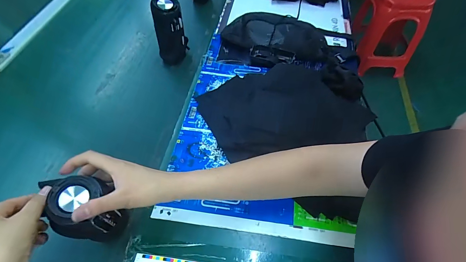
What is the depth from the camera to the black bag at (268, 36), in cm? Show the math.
Opposite edges: (221, 40), (325, 40)
True size across the line of sight ≈ 26.8 cm
Size in the image = 325 − 221 = 104 px
Focal length ≈ 250 px
Depth = focal length × true size ÷ size in the image = 250 × 26.8 ÷ 104 = 64.4 cm
